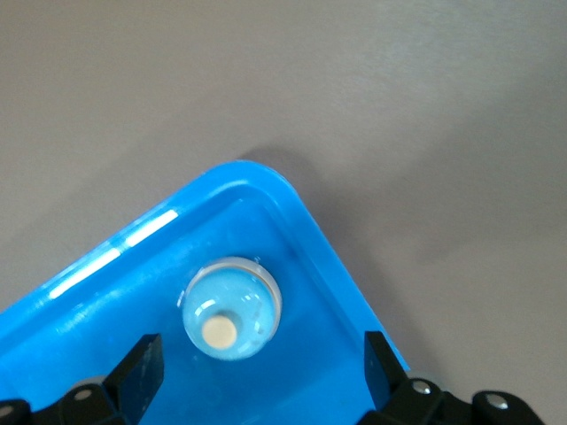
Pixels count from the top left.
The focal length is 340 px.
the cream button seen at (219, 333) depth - 8 inches
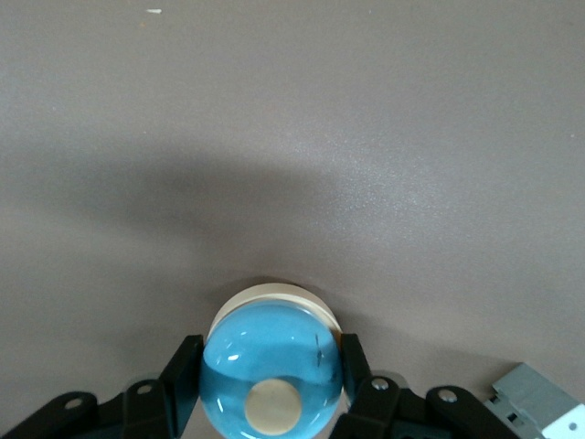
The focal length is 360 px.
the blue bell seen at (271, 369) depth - 5 inches
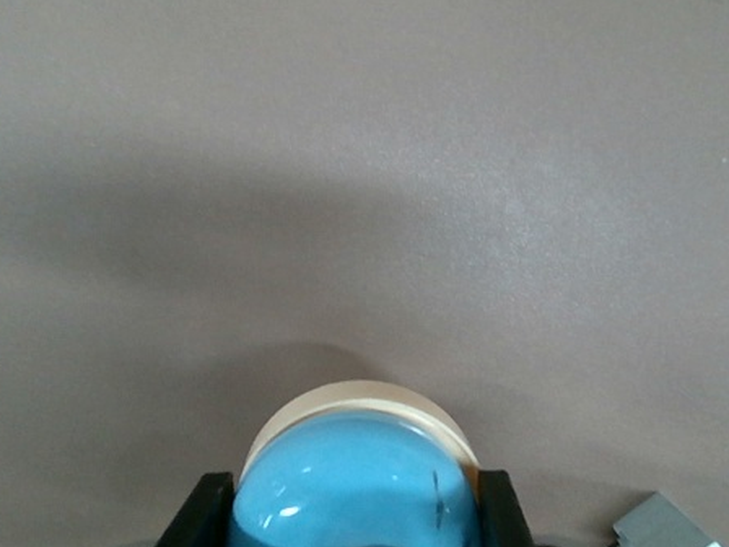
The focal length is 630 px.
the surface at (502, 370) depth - 8 inches
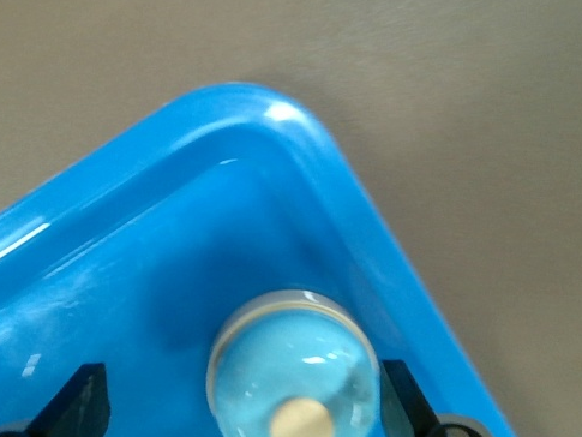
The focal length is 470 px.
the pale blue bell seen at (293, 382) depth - 6 inches
